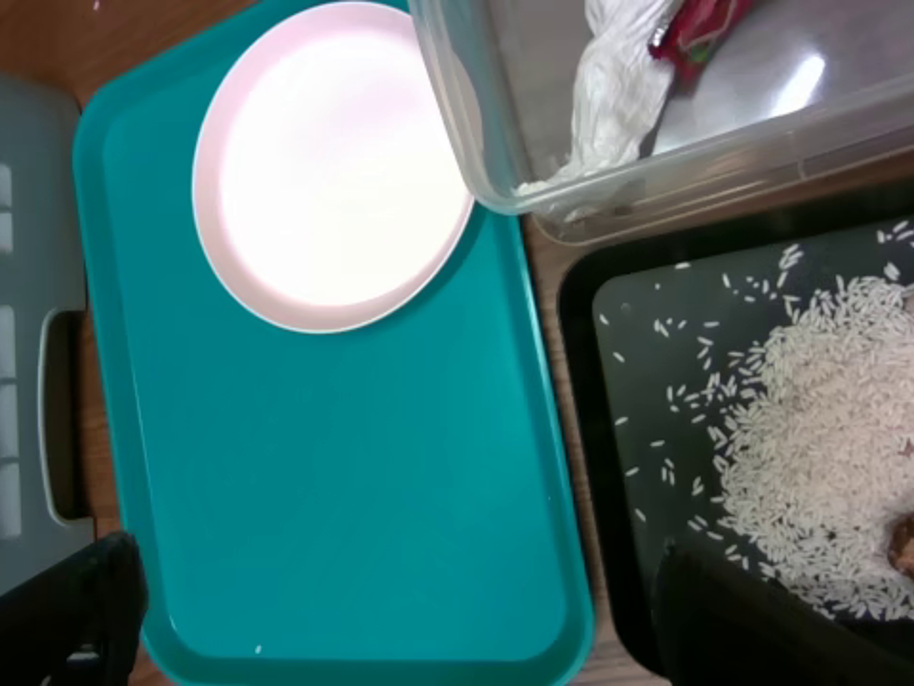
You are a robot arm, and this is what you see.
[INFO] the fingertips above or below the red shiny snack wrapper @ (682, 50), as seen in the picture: below
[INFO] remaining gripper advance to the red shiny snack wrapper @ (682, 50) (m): 0.220
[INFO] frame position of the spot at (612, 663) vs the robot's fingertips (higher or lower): lower
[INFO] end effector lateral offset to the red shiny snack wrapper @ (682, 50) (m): 0.121 right
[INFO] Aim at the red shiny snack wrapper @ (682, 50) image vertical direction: up
